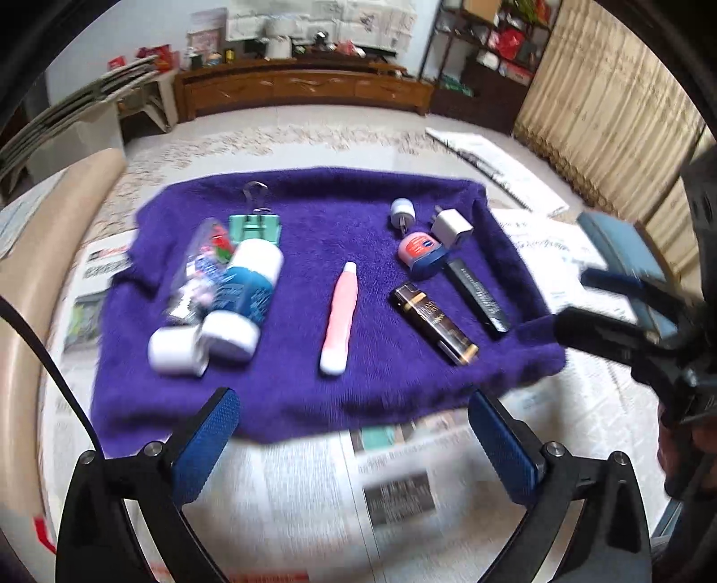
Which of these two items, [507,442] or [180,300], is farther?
[180,300]

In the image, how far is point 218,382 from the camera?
5.98 inches

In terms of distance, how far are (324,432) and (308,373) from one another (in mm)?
38

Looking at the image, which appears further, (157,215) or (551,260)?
(551,260)

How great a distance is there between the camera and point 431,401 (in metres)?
0.151

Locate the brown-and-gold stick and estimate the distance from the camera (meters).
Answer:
[433, 323], 0.187 meters

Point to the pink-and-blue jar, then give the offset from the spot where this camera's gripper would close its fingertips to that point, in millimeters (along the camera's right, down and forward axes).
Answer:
[421, 254], offset (54, -80, 79)

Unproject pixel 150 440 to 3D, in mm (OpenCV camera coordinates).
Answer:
(-128, 80, 123)

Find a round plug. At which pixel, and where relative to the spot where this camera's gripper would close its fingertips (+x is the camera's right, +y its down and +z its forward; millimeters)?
[402,211], offset (43, -124, 100)

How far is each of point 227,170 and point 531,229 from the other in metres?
0.395

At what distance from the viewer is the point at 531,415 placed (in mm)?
174

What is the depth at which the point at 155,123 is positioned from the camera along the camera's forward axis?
1099mm

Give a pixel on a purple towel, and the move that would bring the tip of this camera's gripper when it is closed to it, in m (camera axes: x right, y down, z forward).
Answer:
[314,215], offset (-0.036, -0.123, 0.111)

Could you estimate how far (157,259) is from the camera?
171 mm

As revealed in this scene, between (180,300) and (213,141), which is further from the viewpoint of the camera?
(213,141)

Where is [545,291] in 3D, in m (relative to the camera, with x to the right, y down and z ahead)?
(0.209, -0.022, 0.249)

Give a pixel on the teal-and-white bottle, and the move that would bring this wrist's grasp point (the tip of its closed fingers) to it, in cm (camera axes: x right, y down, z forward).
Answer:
[249, 287], offset (-6.1, -4.9, 2.3)

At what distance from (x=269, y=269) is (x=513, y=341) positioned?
0.640 feet

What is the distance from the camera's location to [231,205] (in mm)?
226

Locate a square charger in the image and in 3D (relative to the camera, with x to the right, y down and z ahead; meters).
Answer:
(453,229), at (0.088, -0.073, 0.226)

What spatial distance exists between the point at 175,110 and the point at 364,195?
1.912 meters

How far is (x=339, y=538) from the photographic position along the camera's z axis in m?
0.118

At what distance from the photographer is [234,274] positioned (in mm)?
155
